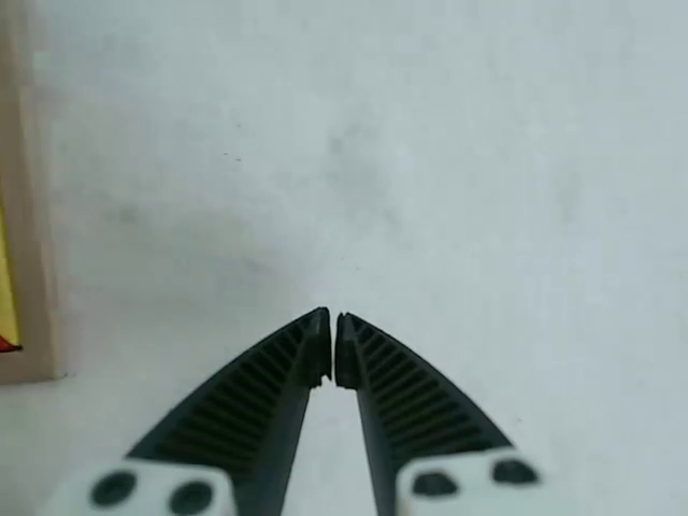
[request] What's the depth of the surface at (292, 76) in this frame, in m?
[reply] approximately 0.160 m
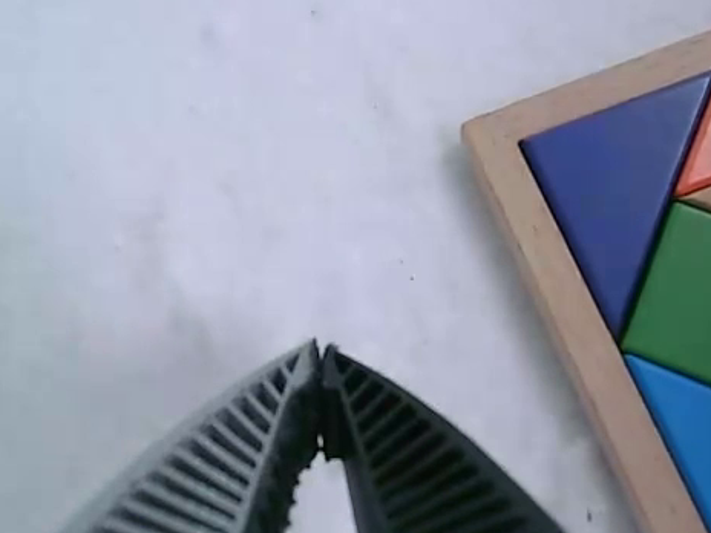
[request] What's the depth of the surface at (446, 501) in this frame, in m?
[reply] approximately 0.097 m
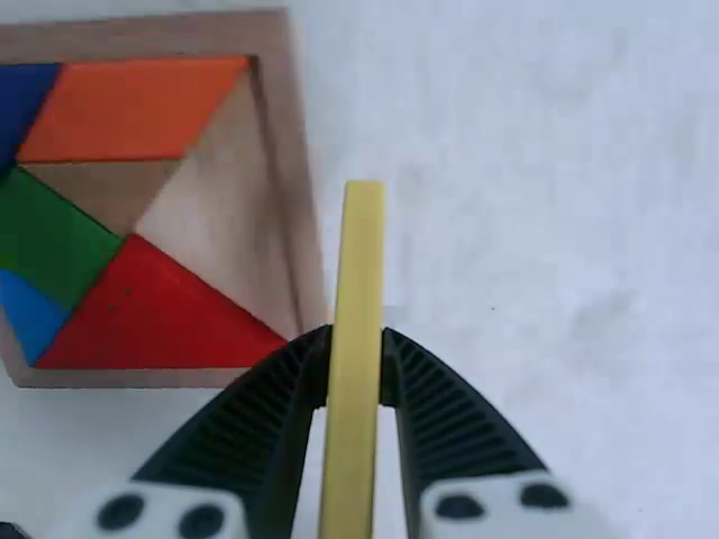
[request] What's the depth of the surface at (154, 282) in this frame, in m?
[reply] approximately 0.178 m
